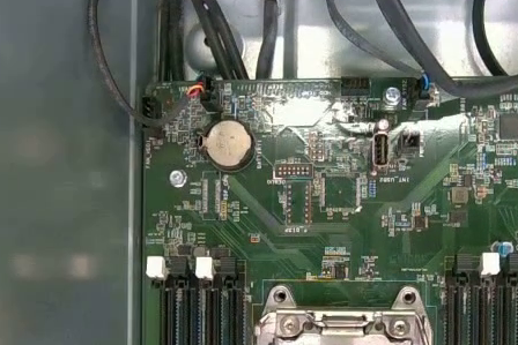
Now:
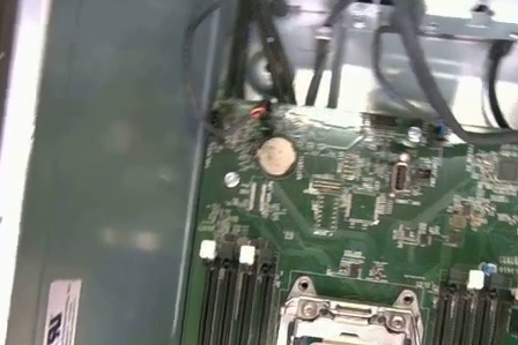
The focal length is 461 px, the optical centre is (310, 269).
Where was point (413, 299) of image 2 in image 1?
[415, 297]
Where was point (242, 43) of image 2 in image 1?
[174, 15]
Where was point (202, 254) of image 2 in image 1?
[150, 273]
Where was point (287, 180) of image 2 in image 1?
[244, 171]
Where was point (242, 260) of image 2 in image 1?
[199, 274]
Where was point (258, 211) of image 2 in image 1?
[214, 213]
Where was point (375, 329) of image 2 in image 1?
[373, 339]
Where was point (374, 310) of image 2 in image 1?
[369, 317]
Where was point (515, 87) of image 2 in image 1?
[506, 26]
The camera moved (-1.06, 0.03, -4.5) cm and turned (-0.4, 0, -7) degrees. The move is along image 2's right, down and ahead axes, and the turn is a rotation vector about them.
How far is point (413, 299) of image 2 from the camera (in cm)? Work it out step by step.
Match in image 1: (415, 297)
Lens distortion: small
Corrected for the turn = (415, 297) rotated by (0.4, 0, 7) degrees = (411, 306)
Parallax in y = 306 − 299 = 7 px, too small to triangulate
Depth ≈ 24.2 cm
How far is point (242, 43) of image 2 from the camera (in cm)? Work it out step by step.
Match in image 1: (174, 15)
Lens distortion: small
Corrected for the turn = (174, 15) rotated by (0.4, 0, 7) degrees = (206, -4)
Parallax in y = -4 − 43 = -47 px
Pixels from centre = -4 − 269 = -273 px
Depth = (focal length × move down − pixels from centre × move ahead) / parallax = (461 × 0.03 − (-273) × (-4.5)) / (-47) = (13.83 − 1228.5) / (-47) = -1214.67 / (-47) = 25.8 cm
